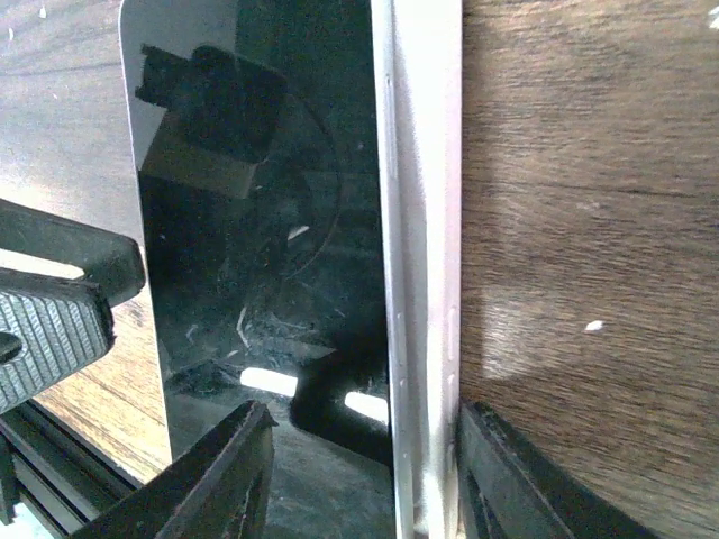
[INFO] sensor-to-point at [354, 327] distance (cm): 9.3
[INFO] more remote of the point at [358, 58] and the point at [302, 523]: point at [302, 523]
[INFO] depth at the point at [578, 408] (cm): 8.3
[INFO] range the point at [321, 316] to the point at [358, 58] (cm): 5.2
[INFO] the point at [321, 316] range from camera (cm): 9.6
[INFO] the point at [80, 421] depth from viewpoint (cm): 23.1
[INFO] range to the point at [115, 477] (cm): 22.0
